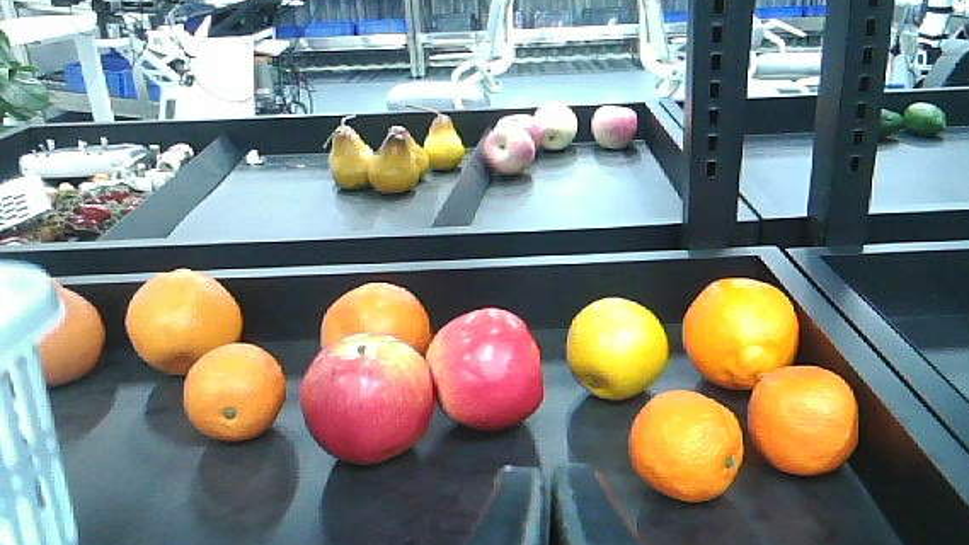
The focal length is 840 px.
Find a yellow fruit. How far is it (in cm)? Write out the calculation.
Position in the image: (619, 346)
Endpoints: (580, 312), (651, 383)
Size in pixels = √((651 - 580)² + (383 - 312)²) = 100 px
True size ≈ 8.2 cm
Depth = focal length · true size / size in pixels = 840 · 8.2 / 100 = 68.9 cm
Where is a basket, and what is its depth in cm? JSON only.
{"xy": [36, 508], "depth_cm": 38.5}
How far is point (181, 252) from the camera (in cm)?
89.5
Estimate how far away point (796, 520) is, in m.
0.553
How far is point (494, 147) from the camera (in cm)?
131.2
